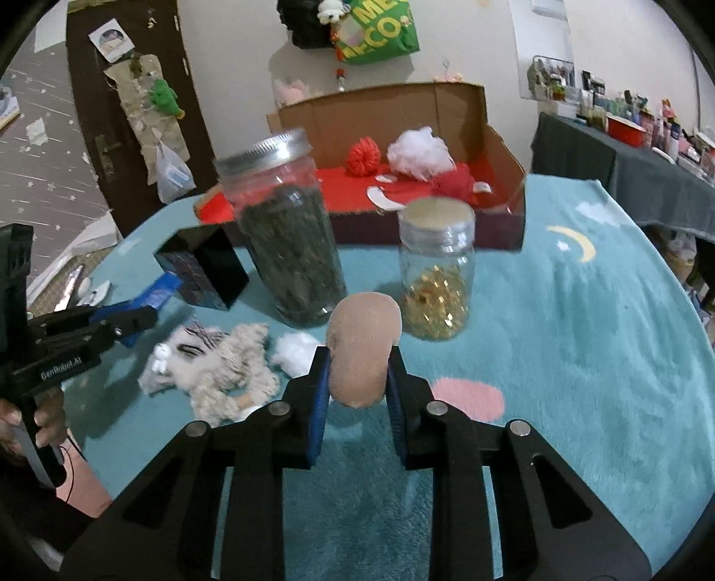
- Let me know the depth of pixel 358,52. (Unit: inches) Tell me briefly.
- 32 in or so.
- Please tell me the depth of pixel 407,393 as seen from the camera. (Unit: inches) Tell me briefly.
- About 3 in from the camera.
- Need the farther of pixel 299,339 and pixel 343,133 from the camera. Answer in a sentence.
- I'd go with pixel 343,133.
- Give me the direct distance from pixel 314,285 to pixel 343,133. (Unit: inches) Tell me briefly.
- 14 in or so.
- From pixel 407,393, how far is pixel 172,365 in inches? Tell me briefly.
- Roughly 6 in in a straight line.
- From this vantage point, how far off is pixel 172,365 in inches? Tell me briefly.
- 6 in.
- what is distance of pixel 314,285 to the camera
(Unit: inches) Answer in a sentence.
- It's about 7 in away.
